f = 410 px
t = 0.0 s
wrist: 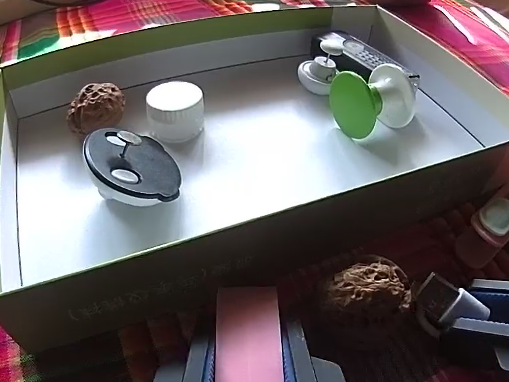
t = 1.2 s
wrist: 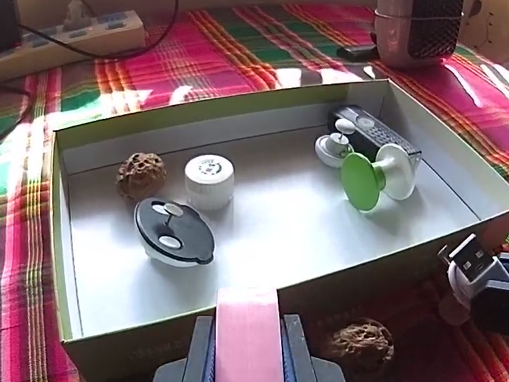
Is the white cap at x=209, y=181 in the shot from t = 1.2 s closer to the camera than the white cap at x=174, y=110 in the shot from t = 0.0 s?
Nope.
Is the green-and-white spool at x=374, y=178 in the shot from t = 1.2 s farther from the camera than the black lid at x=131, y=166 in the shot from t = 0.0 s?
Yep.
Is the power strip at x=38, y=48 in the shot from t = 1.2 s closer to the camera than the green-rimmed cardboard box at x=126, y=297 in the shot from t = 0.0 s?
Nope.
